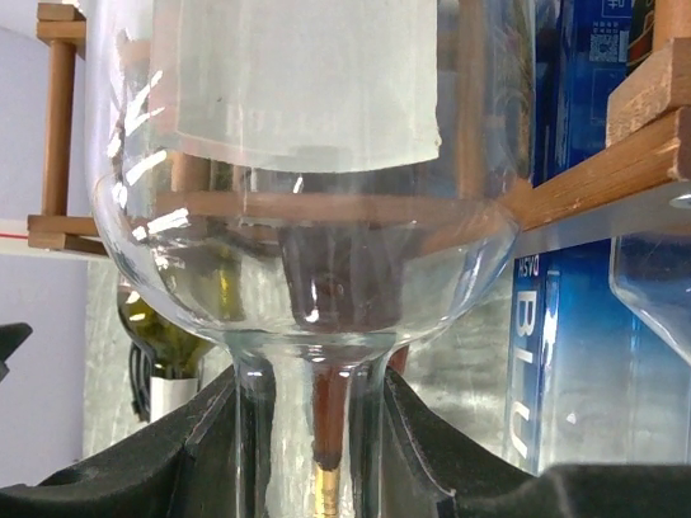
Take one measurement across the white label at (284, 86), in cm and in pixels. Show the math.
Actual size ~ 4.4 cm
Edge pixels: (153, 86), (436, 86)
Apparent size = 436 - 153 = 283 px
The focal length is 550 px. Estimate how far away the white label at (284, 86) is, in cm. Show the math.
Depth = focal length * actual size / apparent size = 550 * 4.4 / 283 = 8.6 cm
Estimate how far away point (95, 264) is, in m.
0.915
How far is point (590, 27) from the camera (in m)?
0.209
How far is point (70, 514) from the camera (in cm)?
4.6
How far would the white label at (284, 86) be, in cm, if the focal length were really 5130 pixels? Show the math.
Depth = focal length * actual size / apparent size = 5130 * 4.4 / 283 = 79.8 cm
